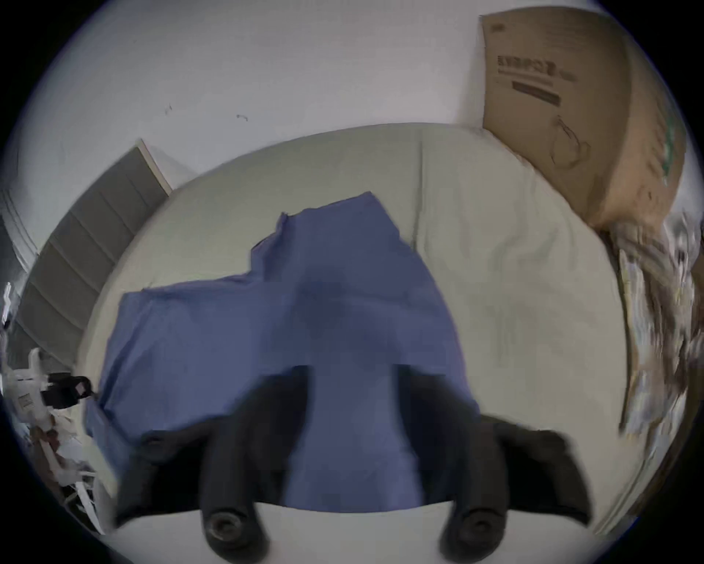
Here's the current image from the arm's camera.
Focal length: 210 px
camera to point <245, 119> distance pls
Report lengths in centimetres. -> 56.6 cm
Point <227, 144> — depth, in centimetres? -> 63.5 cm
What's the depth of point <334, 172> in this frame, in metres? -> 0.389 m
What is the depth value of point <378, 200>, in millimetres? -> 307 mm
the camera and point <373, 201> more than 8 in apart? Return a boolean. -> true
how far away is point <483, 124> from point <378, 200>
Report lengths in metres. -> 0.690 m
